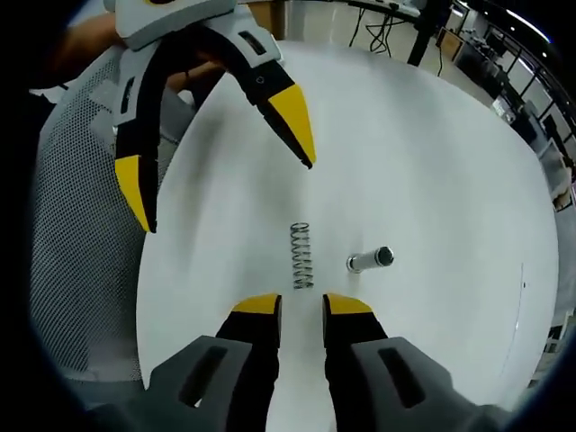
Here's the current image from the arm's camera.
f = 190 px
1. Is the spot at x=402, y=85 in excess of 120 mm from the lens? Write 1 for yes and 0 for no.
1
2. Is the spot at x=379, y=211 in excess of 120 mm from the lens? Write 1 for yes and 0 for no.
1
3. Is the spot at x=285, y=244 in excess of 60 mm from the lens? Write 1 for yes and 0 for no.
1
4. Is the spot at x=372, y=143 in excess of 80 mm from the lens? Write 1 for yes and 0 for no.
1
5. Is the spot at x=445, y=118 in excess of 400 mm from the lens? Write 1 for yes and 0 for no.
0
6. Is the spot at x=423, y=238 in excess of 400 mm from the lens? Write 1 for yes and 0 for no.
0
